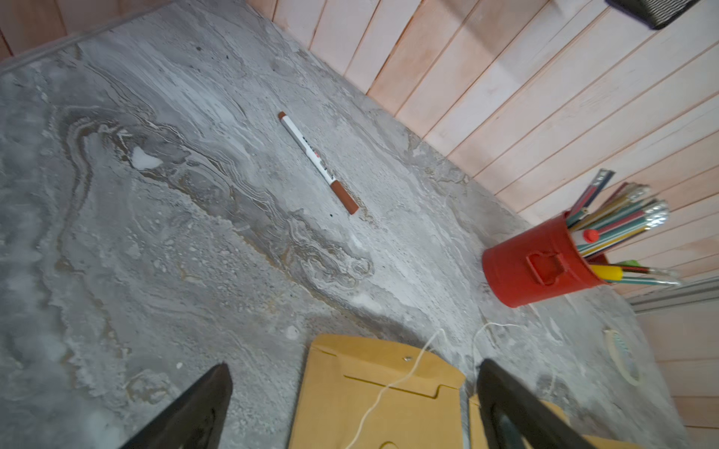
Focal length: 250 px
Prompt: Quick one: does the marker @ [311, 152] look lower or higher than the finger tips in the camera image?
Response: higher

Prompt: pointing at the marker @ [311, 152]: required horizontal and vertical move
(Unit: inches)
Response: left: 1.9 inches, then up: 1.2 inches

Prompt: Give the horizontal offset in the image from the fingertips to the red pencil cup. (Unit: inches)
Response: right: 9.1 inches

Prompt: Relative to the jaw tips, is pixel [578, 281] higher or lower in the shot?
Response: higher

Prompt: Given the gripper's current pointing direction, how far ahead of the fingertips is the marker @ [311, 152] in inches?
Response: approximately 9.3 inches

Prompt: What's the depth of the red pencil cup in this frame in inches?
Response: approximately 12.6 inches

